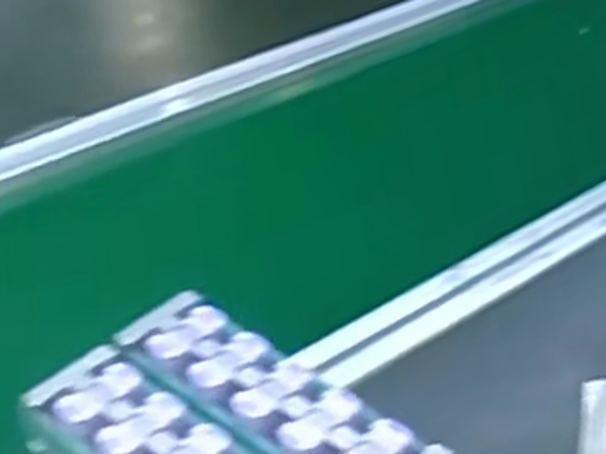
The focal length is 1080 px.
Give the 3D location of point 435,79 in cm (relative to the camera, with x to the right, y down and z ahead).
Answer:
(14.7, -16.4, 118.7)

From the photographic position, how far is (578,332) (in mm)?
683

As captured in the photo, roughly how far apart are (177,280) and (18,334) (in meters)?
0.183

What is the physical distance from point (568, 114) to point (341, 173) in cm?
26.7

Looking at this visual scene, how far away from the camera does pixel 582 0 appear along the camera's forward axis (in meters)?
1.087

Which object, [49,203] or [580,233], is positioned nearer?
[580,233]

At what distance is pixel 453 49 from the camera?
3.830 ft

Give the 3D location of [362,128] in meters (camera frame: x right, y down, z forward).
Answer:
(0.068, -0.112, 1.227)

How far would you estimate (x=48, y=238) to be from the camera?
1.183 meters

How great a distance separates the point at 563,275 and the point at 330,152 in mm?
558

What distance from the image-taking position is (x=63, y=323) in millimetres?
1208

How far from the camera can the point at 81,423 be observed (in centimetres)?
54.6

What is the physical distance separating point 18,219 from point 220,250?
0.742 ft

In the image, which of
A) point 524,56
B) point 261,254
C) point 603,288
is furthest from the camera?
point 261,254

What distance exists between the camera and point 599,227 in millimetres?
723

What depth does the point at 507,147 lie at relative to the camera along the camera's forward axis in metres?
1.196

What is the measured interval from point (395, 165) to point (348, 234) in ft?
0.336

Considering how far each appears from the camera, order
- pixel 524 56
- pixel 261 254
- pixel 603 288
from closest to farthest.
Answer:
pixel 603 288, pixel 524 56, pixel 261 254

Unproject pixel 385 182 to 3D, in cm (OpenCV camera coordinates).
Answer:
(9.6, -5.2, 125.2)

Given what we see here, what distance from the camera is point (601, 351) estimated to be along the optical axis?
0.668m

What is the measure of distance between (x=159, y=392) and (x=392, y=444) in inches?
4.83

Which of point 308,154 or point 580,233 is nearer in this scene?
point 580,233

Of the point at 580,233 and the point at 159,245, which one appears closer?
the point at 580,233
